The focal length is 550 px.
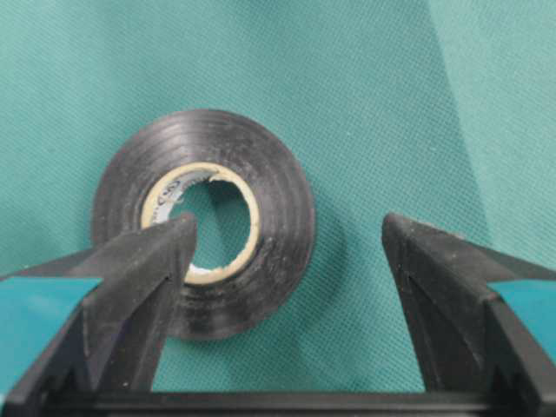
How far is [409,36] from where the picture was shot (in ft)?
0.59

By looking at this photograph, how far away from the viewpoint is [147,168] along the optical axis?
16.8cm

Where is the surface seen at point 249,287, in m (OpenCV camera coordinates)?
(-0.006, 0.024, 0.162)

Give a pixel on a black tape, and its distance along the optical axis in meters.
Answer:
(261, 218), 0.163 meters

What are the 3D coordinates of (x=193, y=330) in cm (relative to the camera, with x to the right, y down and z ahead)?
(-2.3, 3.7, 16.3)

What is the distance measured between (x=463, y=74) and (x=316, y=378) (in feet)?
0.35

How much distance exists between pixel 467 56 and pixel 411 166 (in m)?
0.04

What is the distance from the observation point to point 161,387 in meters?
0.18

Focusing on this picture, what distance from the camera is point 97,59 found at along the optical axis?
19.3cm

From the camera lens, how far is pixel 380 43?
7.12 inches

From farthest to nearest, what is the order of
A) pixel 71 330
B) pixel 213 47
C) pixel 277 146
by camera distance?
pixel 213 47
pixel 277 146
pixel 71 330

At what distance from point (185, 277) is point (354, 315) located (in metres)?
0.06

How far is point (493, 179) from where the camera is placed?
6.81 inches

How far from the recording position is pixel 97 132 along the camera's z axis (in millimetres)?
191

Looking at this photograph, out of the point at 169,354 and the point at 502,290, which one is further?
the point at 169,354

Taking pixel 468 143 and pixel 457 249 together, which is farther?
pixel 468 143

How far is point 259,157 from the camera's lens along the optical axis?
0.537 ft

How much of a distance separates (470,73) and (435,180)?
1.42 inches
